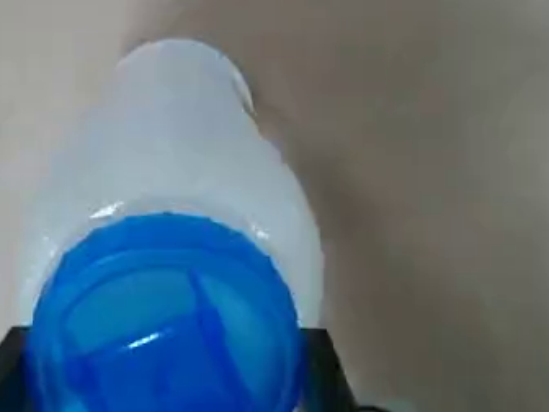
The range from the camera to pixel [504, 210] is 42.5 cm.
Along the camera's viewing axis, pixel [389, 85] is 39.3 cm out.
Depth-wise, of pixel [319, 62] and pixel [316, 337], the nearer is pixel [316, 337].
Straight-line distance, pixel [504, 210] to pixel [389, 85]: 11.2 cm.
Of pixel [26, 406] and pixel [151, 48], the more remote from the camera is pixel [151, 48].
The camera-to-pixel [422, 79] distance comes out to 39.4 cm.
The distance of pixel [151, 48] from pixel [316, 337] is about 25.4 cm.
